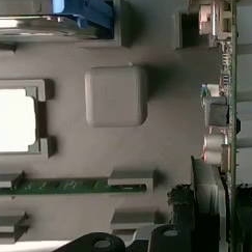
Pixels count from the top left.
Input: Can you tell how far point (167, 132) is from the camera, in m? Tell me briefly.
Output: From where the picture was taken, point (167, 132) is about 0.342m away.
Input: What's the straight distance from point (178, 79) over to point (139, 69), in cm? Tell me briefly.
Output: Measured in 3D, the distance from point (178, 79) to point (139, 69) is 13.9cm.
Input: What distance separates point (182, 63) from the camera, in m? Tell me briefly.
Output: Point (182, 63) appears at a camera distance of 0.330m.
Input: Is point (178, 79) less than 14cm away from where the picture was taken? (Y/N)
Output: N.
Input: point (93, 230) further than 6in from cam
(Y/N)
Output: Y.
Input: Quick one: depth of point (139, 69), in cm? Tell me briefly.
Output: Looking through the camera, point (139, 69) is about 19.9cm away.
